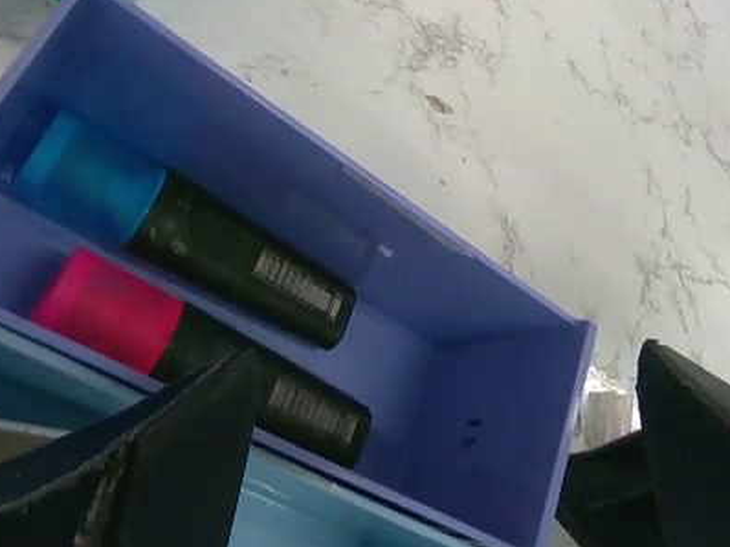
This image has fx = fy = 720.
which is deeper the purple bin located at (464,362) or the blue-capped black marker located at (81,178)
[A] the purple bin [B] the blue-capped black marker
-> A
